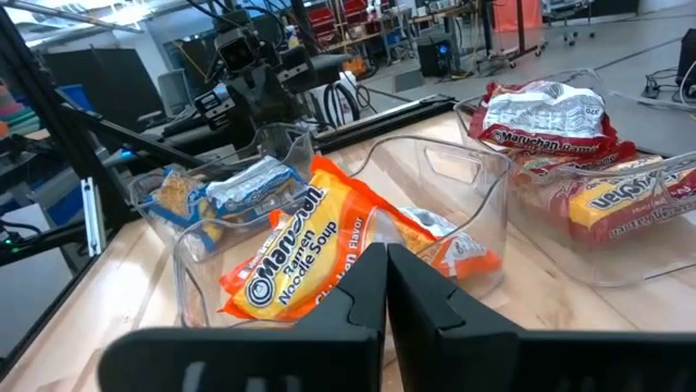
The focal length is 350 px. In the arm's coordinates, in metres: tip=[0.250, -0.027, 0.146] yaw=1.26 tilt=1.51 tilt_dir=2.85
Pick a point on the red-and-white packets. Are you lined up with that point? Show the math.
Red-and-white packets: at (544, 118)
Where the gripper would land if lowered vertically: below the image
Gap right in the image ≈ 0.189 m
Gap up in the image ≈ 0.281 m
Image right, in the arm's axes = (cos(yaw), sin(yaw)) = (cos(1.26), sin(1.26)) = (0.306, 0.952)
Image up, in the arm's axes = (-sin(yaw), cos(yaw)) = (-0.952, 0.306)
Move = gap right × image right + gap up × image up = 0.189 × (0.306, 0.952) + 0.281 × (-0.952, 0.306) = (-0.210, 0.266) m
Target = tip + move = (0.250, -0.027) + (-0.210, 0.266) = (0.040, 0.239) m
Length of the move = √((-0.210)² + 0.266²) = 0.339 m
Lined up (within 0.02 m)? 0.339 ≥ 0.02, so no
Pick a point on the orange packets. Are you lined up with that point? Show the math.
Orange packets: at (290, 265)
Where the gripper would land if lowered vertically: below the image
Gap right in the image ≈ -0.073 m
Gap up in the image ≈ 0.118 m
Image right, in the arm's axes = (cos(yaw), sin(yaw)) = (cos(1.26), sin(1.26)) = (0.306, 0.952)
Image up, in the arm's axes = (-sin(yaw), cos(yaw)) = (-0.952, 0.306)
Move = gap right × image right + gap up × image up = -0.073 × (0.306, 0.952) + 0.118 × (-0.952, 0.306) = (-0.135, -0.033) m
Target = tip + move = (0.250, -0.027) + (-0.135, -0.033) = (0.115, -0.060) m
Length of the move = √((-0.135)² + (-0.033)²) = 0.139 m
Lined up (within 0.02 m)? 0.139 ≥ 0.02, so no
